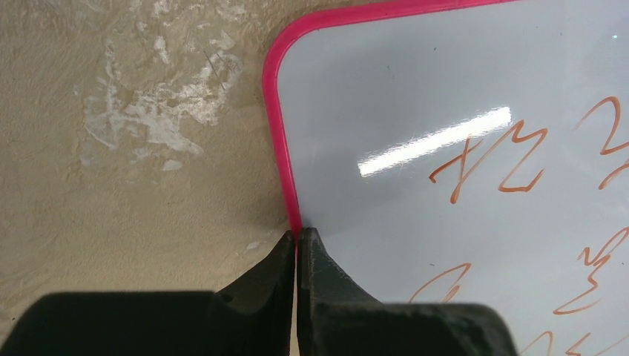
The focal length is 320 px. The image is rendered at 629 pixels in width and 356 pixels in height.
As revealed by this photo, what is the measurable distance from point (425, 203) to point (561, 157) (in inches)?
2.59

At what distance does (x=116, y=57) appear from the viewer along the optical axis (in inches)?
4.52

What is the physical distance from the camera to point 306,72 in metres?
0.12

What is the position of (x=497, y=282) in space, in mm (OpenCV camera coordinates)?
(99, 57, 176)

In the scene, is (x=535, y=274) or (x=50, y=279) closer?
(x=50, y=279)

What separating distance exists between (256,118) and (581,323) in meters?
0.23

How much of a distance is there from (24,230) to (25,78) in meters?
0.07

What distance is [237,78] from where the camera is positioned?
12.2 centimetres

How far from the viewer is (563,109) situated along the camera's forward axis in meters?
0.14

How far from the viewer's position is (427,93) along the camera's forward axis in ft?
0.42

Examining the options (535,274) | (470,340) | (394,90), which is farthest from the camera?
(535,274)

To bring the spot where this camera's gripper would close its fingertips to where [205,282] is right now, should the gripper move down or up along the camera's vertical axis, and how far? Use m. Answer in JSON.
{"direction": "down", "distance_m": 0.027}

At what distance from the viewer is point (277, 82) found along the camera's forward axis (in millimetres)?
121

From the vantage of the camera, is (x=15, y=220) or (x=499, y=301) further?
(x=499, y=301)

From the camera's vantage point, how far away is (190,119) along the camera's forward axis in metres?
0.13

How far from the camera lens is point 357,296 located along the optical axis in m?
0.08

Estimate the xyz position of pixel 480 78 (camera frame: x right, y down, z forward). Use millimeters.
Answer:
(65, -41, 128)

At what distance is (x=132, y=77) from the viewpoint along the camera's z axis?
11.8 centimetres

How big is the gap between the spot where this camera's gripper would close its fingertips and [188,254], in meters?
0.06

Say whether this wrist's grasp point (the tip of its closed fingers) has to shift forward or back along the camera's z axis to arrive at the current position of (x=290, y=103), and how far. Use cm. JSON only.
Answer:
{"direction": "back", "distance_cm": 2.3}

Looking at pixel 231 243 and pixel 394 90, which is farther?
pixel 231 243

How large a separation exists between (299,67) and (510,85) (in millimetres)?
87

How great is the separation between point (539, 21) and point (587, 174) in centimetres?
7.9

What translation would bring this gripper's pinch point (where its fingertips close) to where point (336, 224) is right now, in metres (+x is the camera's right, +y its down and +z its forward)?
(0.016, -0.004, 0.002)

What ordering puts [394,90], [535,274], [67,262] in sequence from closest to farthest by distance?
1. [394,90]
2. [67,262]
3. [535,274]

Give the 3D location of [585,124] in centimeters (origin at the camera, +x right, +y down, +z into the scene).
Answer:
(11.8, -2.5, 14.0)

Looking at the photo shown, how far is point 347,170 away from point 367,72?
0.04 meters
